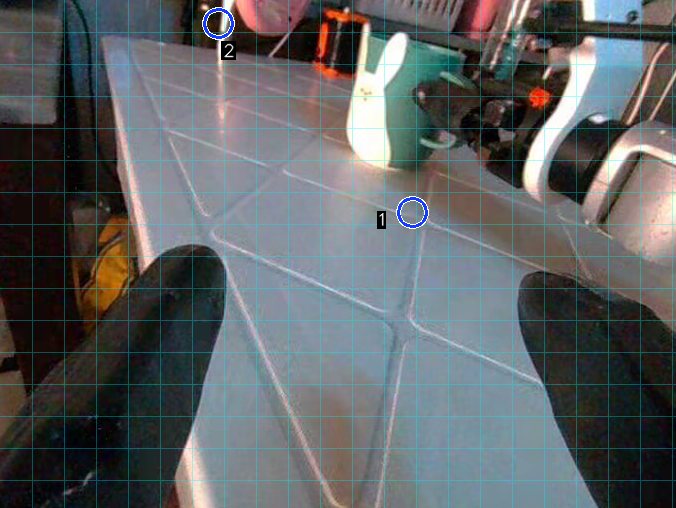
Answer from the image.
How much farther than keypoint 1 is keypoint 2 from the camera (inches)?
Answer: 14.9 inches
